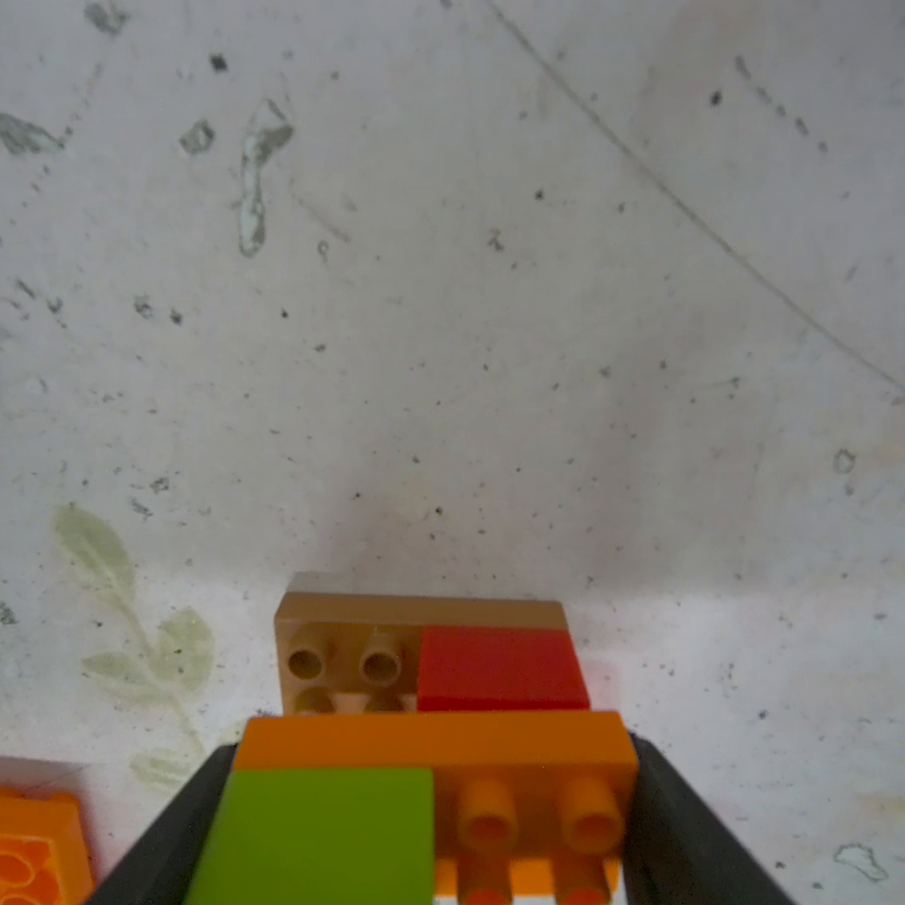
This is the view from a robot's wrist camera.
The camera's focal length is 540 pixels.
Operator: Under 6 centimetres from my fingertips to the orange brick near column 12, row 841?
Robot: no
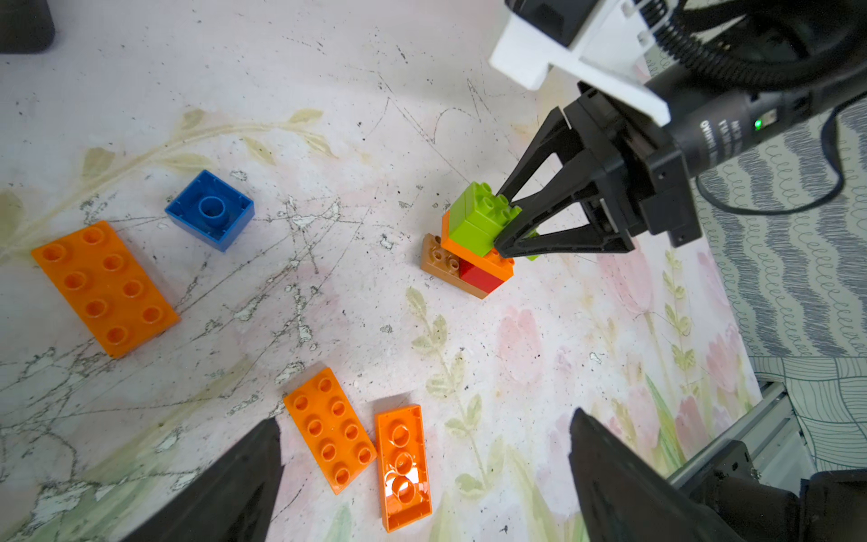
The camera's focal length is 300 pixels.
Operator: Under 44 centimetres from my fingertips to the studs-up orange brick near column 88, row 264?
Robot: yes
